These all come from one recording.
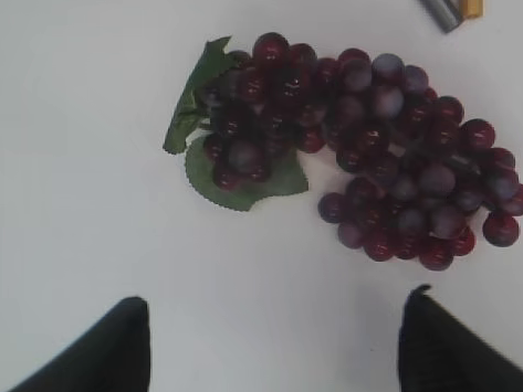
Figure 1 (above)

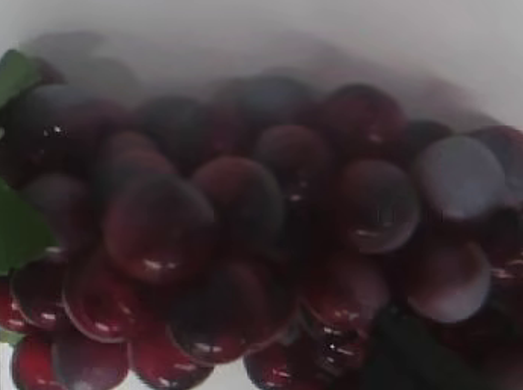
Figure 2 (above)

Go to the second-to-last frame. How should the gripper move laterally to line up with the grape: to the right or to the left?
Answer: right
